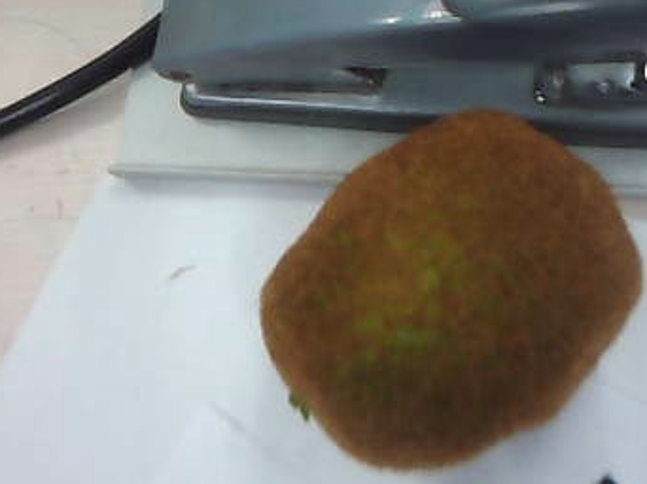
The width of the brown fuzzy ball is 0.06 m.
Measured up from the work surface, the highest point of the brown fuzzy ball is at 0.05 m.
